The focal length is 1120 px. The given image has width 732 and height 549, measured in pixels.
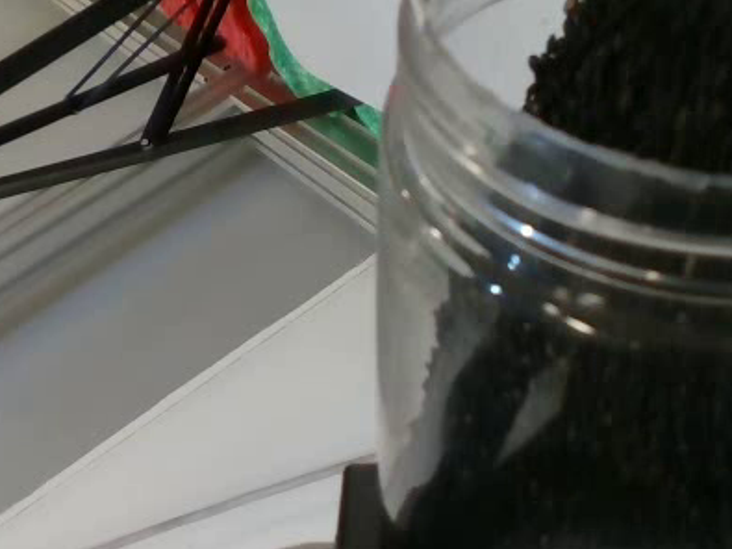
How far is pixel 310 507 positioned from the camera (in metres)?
0.77

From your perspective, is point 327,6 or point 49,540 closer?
point 327,6

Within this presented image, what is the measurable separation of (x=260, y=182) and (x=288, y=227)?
8.9cm

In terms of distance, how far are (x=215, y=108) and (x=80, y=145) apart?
5.72 inches

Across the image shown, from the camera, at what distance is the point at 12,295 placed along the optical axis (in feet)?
3.39

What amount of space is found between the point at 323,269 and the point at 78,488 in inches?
10.92

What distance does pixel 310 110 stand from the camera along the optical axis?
0.83 m

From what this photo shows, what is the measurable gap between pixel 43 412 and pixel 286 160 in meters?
0.33

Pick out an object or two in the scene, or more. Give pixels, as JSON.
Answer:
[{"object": "jar", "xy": [645, 249]}]

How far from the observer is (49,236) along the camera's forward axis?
1.05 metres

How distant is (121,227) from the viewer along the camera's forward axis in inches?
42.66

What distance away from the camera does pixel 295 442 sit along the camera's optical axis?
82.2 centimetres

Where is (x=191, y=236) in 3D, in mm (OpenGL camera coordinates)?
(-166, 36, -1062)

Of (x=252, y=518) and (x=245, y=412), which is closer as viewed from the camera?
(x=252, y=518)

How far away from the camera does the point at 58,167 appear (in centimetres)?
78.1

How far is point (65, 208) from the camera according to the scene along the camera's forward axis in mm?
1062

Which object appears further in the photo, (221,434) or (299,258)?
(299,258)

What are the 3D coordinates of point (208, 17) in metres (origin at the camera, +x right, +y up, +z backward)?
(-0.129, 0.209, -0.923)
